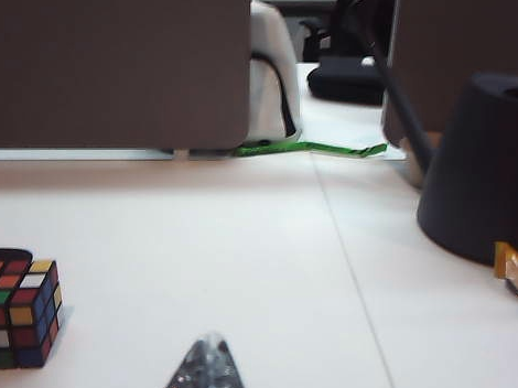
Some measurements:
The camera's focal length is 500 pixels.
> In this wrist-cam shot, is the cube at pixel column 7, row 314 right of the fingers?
No
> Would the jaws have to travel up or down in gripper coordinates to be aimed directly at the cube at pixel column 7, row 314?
Down
